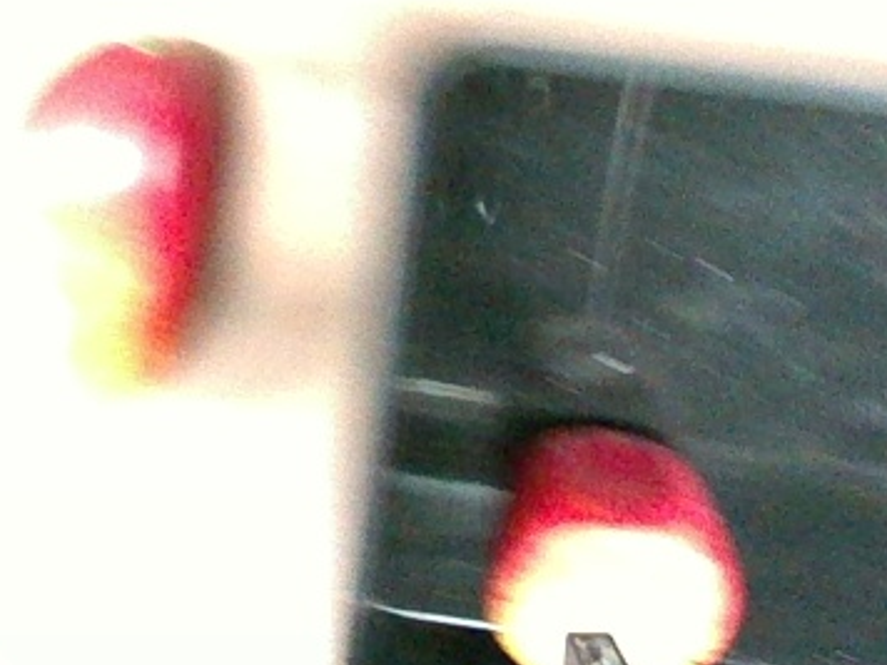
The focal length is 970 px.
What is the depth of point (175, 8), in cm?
26.9
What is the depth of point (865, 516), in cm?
31.4
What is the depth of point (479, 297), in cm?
29.7
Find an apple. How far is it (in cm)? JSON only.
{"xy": [128, 125], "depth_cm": 23.9}
